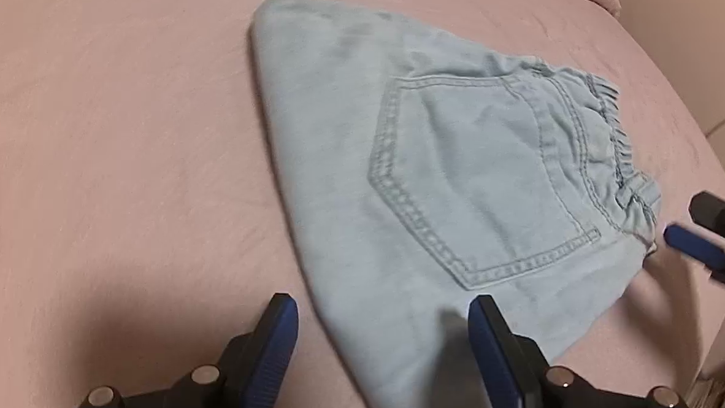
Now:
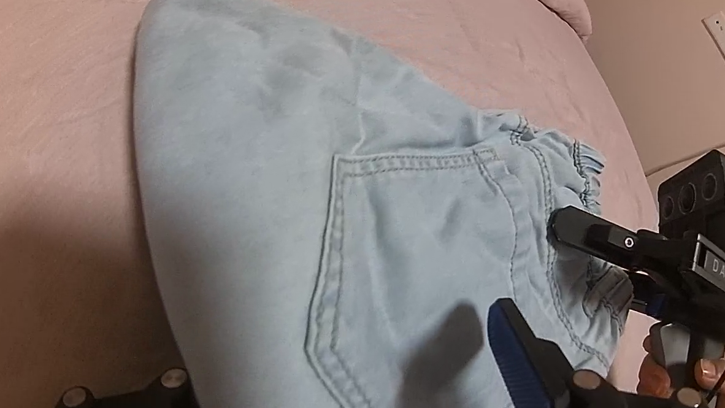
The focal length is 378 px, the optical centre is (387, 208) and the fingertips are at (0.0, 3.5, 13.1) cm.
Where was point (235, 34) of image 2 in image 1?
[316, 21]
